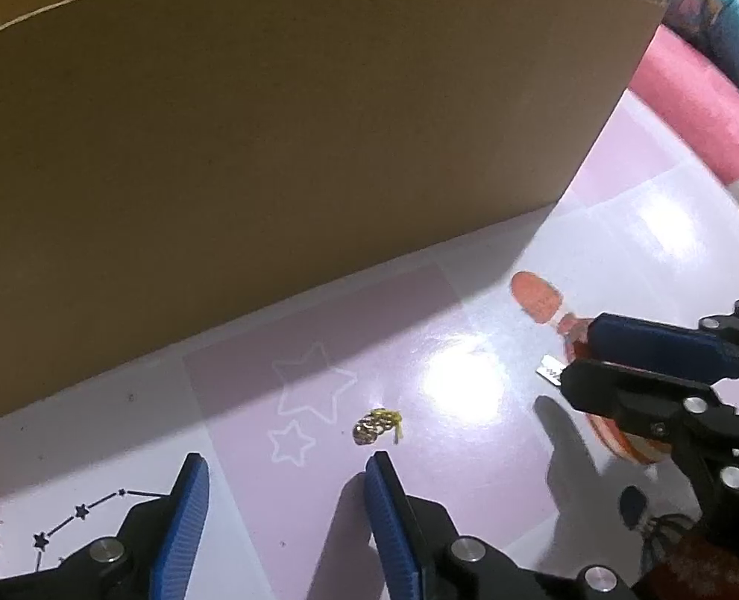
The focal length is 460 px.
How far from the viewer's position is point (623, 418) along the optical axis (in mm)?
119

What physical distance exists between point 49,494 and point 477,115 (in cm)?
16.4

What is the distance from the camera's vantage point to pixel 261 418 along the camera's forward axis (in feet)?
0.420

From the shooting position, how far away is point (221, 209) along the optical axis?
0.098 meters

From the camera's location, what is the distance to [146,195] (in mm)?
82

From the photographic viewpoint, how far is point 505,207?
178 millimetres

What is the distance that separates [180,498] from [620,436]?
147 mm

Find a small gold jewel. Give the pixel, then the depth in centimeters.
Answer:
(379, 427), 13.3 centimeters

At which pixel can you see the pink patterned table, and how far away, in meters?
[442, 319], 0.157 meters

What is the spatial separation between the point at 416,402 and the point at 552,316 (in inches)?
2.67

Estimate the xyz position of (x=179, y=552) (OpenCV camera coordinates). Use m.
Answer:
(-0.037, 0.050, 0.076)

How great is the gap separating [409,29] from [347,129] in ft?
0.090

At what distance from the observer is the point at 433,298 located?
16.1cm

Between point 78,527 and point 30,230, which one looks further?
point 78,527

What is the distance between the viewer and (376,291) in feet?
0.520

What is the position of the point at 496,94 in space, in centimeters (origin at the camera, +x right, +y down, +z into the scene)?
(3.6, -5.6, 11.2)

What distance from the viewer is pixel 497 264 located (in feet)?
0.575

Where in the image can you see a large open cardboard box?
[166,177]

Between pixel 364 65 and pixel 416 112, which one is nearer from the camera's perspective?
pixel 364 65

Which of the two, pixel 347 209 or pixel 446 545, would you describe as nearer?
pixel 446 545
